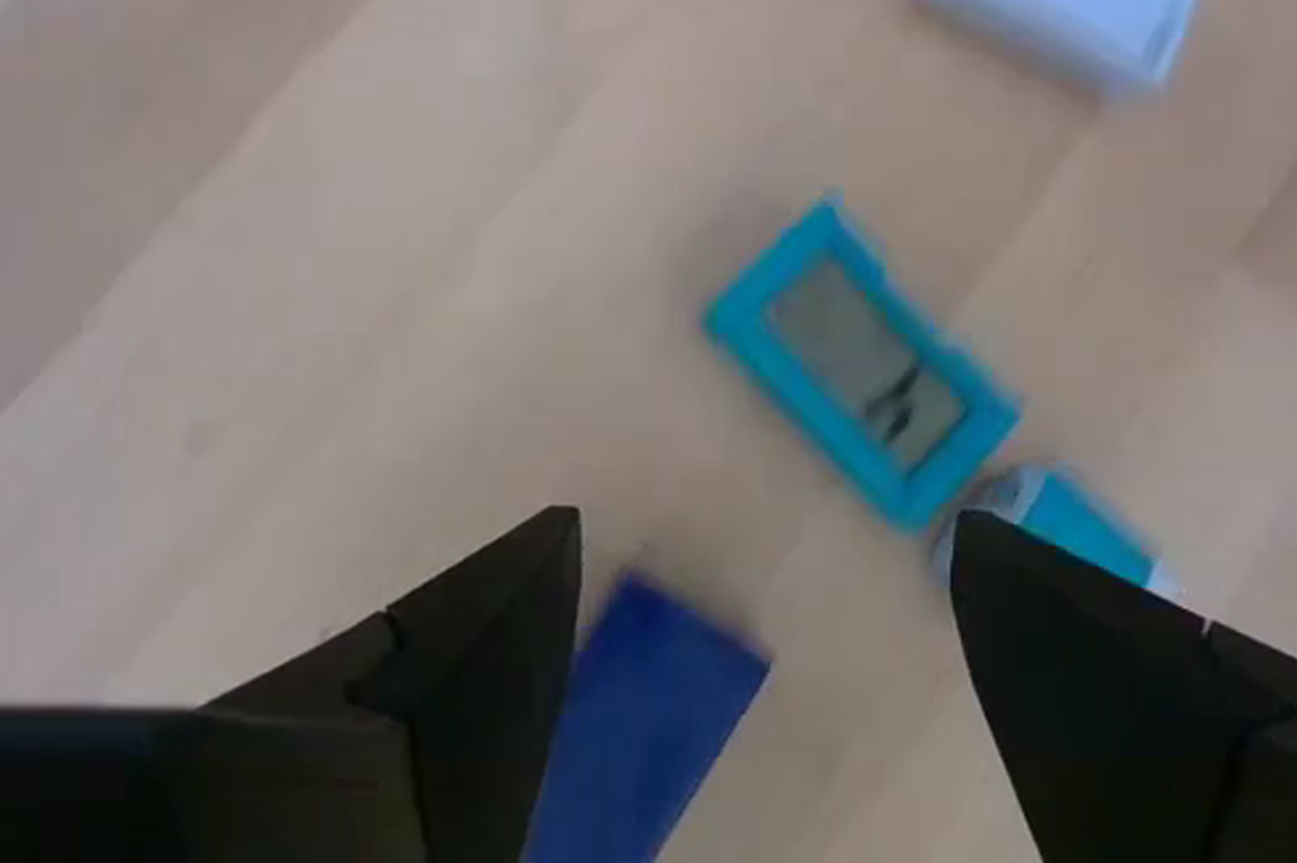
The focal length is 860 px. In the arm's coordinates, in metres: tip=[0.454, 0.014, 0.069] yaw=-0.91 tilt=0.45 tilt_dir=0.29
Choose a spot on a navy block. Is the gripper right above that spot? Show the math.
Navy block: at (652, 702)
Going straight down, the gripper lands at: (671, 509)
Error right in the image: about -0.006 m
Error up in the image: about -0.036 m
Image right, in the arm's axes = (cos(yaw), sin(yaw)) = (cos(-0.91), sin(-0.91)) = (0.614, -0.790)
Image up, in the arm's axes = (-sin(yaw), cos(yaw)) = (0.790, 0.614)
Move = error right * image right + error up * image up = -0.006 * (0.614, -0.790) + (-0.036) * (0.790, 0.614) = (-0.032, -0.017) m
Target = tip + move = (0.454, 0.014) + (-0.032, -0.017) = (0.422, -0.003) m
Distance to move = sqrt((-0.032)^2 + (-0.017)^2) = 0.036 m
Lined up (within 0.02 m)? 0.036 >= 0.02, so no
